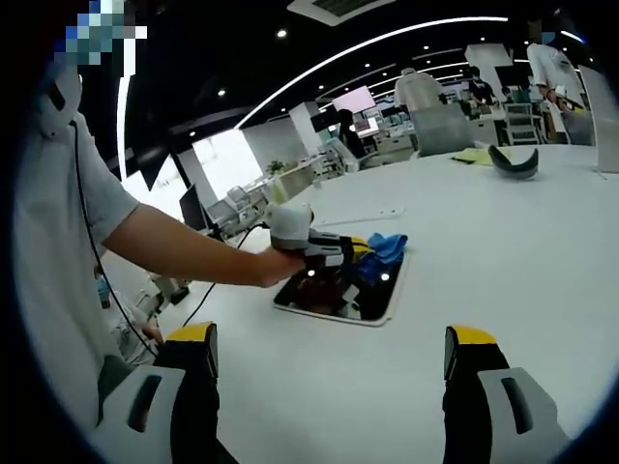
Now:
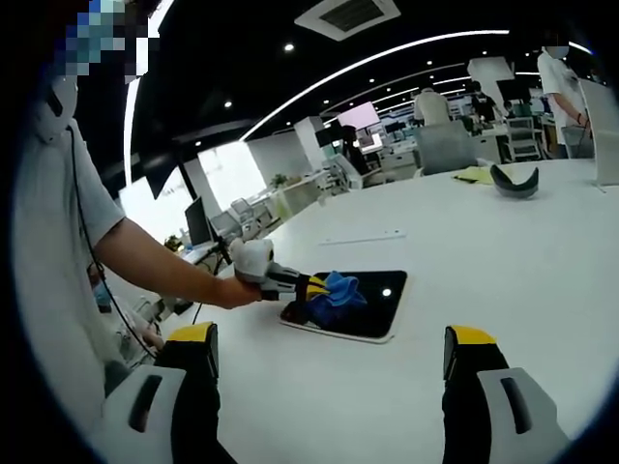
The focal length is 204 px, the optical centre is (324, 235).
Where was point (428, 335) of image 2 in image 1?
[427, 318]
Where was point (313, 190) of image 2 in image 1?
[310, 176]
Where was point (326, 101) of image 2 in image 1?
[321, 87]
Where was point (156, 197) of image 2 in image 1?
[150, 189]
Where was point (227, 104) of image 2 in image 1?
[221, 93]
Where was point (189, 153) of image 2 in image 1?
[183, 144]
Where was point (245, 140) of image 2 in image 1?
[240, 128]
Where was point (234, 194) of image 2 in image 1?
[230, 183]
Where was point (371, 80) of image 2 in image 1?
[367, 65]
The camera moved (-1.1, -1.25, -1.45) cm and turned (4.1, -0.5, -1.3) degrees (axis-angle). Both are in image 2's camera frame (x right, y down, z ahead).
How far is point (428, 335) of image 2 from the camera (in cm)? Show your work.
In image 1: (427, 318)
Lens distortion: too large to triangulate
Depth: about 22.1 cm
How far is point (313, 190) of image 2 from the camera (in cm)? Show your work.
In image 1: (310, 176)
Lens distortion: small
Without the rotation = (310, 176) rotated by (-4.1, 0.5, 1.3) degrees = (313, 191)
Shift in y = 191 - 190 = 1 px, too small to triangulate
Depth: about 462.5 cm
